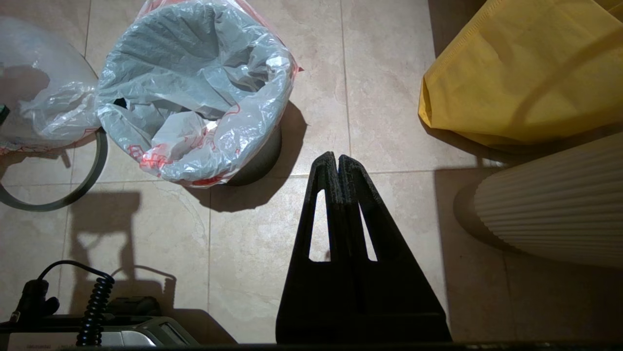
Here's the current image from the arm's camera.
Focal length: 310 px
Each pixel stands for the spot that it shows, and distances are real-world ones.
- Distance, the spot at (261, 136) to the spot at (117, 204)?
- That's roughly 44.7 centimetres.
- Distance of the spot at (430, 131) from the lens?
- I'd estimate 68.9 centimetres.
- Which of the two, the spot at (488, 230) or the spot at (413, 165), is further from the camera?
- The spot at (413, 165) is more distant.
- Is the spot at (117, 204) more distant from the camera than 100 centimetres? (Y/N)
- N
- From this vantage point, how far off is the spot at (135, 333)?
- Maybe 37.8 centimetres.
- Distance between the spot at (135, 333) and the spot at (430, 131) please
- Approximately 64.5 centimetres.
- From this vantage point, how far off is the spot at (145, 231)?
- Roughly 65.5 centimetres from the viewpoint.
